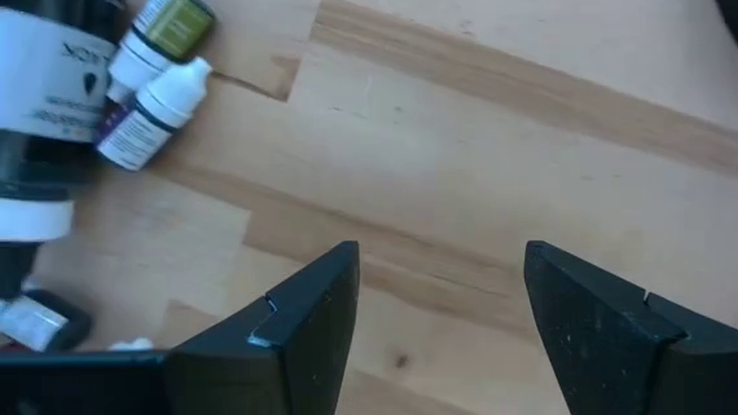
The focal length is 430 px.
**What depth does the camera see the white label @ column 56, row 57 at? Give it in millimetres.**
Around 136 millimetres.

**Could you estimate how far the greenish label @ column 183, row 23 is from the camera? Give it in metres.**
Roughly 0.147 metres from the viewpoint.

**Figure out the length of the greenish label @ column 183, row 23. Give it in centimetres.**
Best guess, 2.0 centimetres.

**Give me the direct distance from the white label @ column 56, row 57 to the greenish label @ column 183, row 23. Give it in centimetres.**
4.0 centimetres or so.

